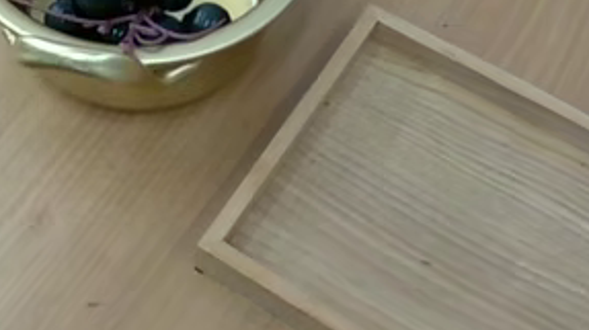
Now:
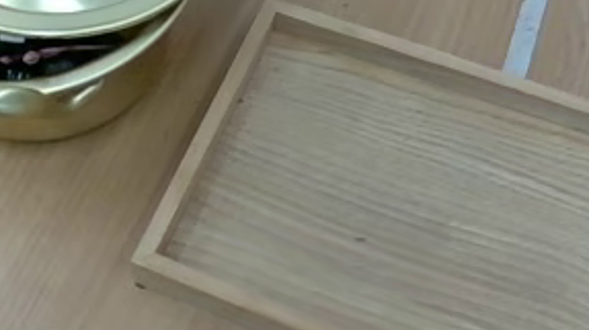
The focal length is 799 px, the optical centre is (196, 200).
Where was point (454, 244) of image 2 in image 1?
[520, 284]
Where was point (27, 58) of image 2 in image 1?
[129, 25]
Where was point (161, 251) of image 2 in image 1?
[227, 239]
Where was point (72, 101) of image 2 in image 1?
[167, 76]
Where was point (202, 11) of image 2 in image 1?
[300, 6]
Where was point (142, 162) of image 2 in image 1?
[218, 148]
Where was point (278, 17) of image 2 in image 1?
[378, 26]
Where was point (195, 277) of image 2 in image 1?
[259, 272]
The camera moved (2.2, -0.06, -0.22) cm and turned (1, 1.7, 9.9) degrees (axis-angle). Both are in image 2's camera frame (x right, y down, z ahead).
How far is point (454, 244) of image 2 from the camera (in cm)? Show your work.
Same point in image 1: (520, 284)
Lens distortion: small
With the camera's turn undone = (520, 284) rotated by (-1, -1.7, -9.9) degrees = (504, 243)
Disparity in x = 504 - 454 = 50 px
Pixels from centre = 504 - 196 = 308 px
Depth = (focal length × move right - pixels from centre × move ahead) / disparity = (799 × 2.2 - 308 × (-0.22)) / 50 = (1757.8 - (-67.76)) / 50 = 1825.56 / 50 = 36.5 cm
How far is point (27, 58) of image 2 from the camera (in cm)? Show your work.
Same point in image 1: (129, 25)
Lens distortion: small
With the camera's turn undone = (129, 25) rotated by (-1, -1.7, -9.9) degrees = (78, 55)
Disparity in x = 78 - 27 = 51 px
Pixels from centre = 78 - 196 = -118 px
Depth = (focal length × move right - pixels from centre × move ahead) / disparity = (799 × 2.2 - (-118) × (-0.22)) / 51 = (1757.8 - 25.96) / 51 = 1731.84 / 51 = 34.0 cm
